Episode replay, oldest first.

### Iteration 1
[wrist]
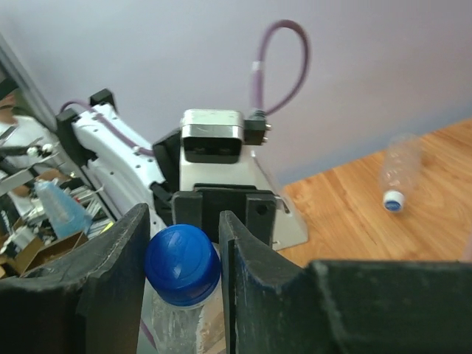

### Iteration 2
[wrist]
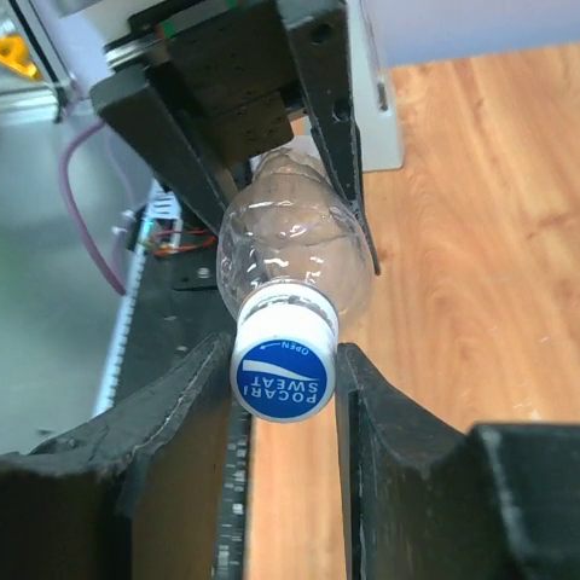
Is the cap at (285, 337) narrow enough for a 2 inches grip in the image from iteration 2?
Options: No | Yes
Yes
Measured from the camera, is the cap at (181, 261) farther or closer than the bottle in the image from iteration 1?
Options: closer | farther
closer
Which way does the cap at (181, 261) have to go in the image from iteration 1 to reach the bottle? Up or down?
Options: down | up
up
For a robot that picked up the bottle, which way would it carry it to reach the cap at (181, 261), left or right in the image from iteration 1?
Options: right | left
left
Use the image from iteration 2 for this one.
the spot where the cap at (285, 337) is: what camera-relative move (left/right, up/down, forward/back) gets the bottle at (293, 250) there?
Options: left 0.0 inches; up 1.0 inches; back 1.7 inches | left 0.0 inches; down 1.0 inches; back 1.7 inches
left 0.0 inches; down 1.0 inches; back 1.7 inches
